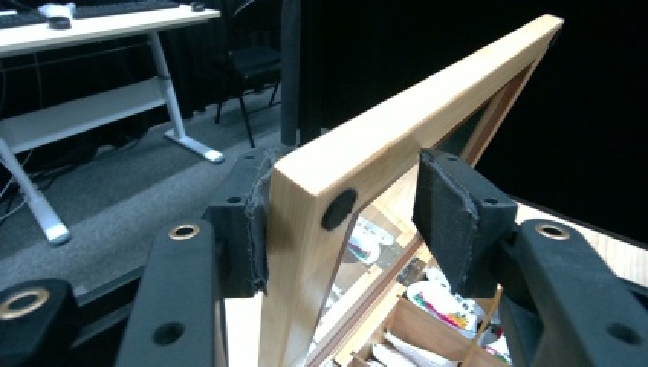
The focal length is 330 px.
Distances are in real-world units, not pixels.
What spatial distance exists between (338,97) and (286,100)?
240mm

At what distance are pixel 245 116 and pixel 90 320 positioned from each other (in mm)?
1947

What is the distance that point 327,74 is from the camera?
1392 mm

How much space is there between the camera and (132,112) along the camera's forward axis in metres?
1.779

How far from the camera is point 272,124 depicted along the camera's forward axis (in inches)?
86.12

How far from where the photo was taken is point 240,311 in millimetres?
370

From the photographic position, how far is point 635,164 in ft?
1.781

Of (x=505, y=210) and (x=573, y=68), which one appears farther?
(x=573, y=68)

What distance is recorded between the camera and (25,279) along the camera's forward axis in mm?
1198

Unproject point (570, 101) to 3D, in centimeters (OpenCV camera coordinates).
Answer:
(42.4, -14.1, 56.5)

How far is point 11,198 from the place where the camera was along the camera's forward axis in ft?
5.049

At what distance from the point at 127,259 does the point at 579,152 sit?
1.443m

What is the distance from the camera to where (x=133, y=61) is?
6.019 feet

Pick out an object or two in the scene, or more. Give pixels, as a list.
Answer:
- lid [398, 138]

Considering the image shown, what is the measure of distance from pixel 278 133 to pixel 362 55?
978 millimetres

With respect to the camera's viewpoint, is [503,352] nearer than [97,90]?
Yes

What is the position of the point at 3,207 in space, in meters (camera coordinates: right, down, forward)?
(-1.453, 0.106, 1.495)

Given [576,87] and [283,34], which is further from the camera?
[283,34]
